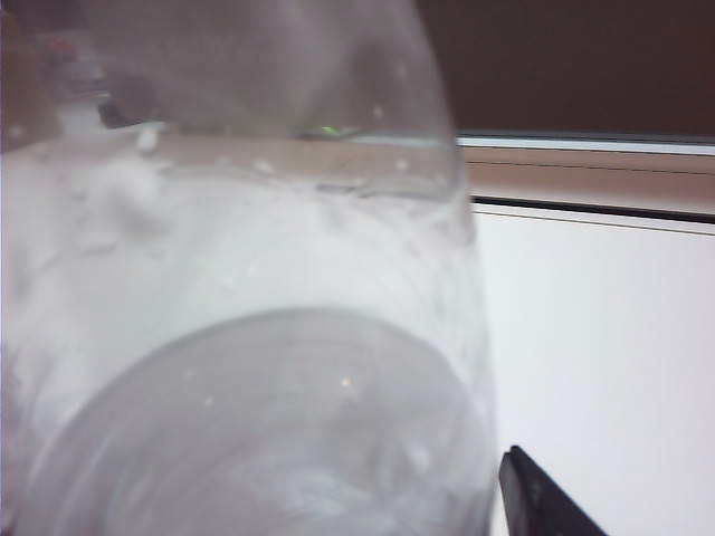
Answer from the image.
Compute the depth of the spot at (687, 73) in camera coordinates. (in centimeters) 43.5 cm.
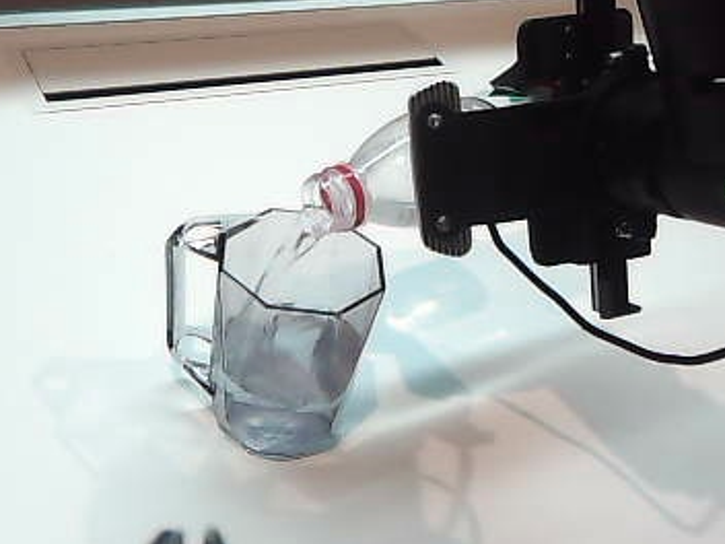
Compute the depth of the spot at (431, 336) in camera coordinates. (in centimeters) 57.2 cm.
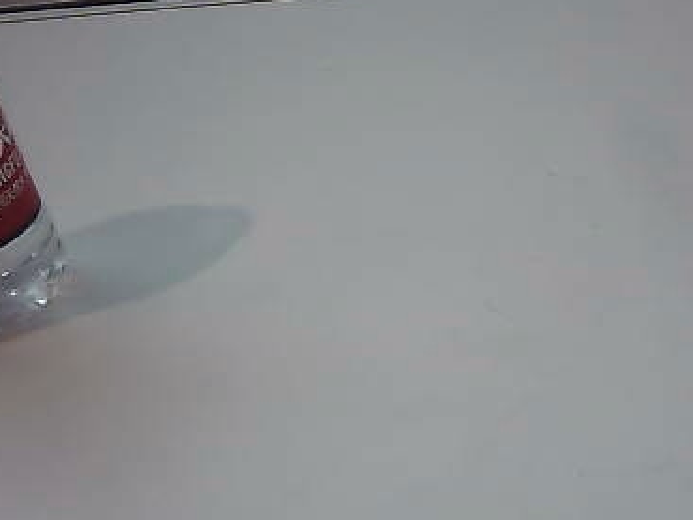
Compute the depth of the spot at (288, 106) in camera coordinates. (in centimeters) 48.1 cm.
